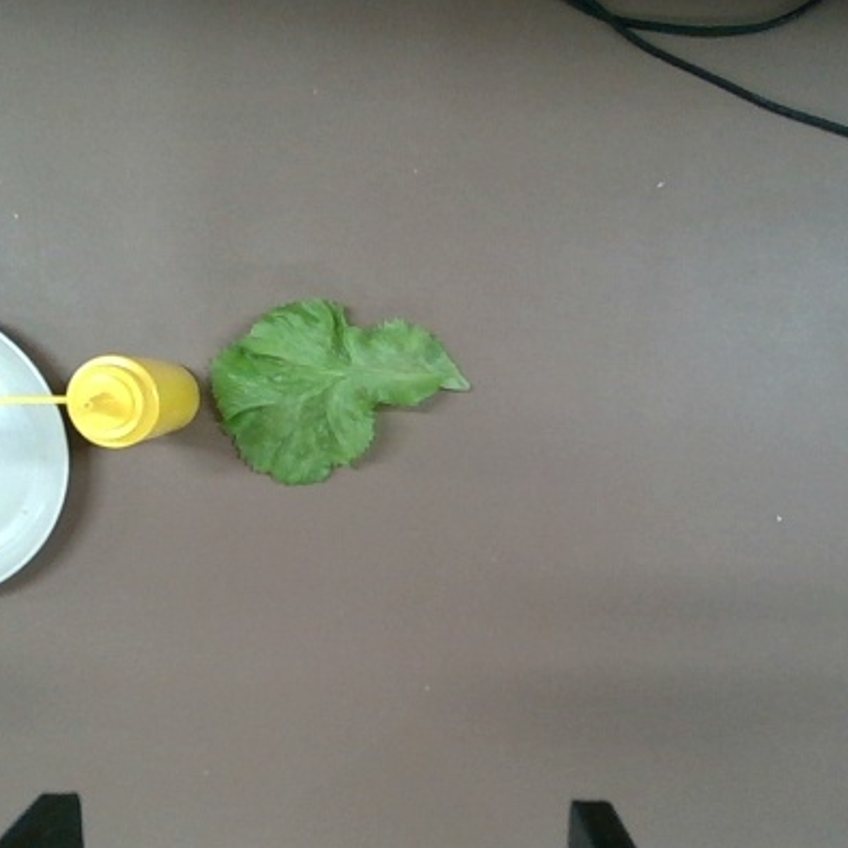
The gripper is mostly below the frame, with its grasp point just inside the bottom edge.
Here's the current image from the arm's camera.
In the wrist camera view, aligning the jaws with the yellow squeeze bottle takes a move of eleven centimetres left and nine centimetres up.
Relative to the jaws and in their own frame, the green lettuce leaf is three centimetres left, ten centimetres up and forty-one centimetres forward.
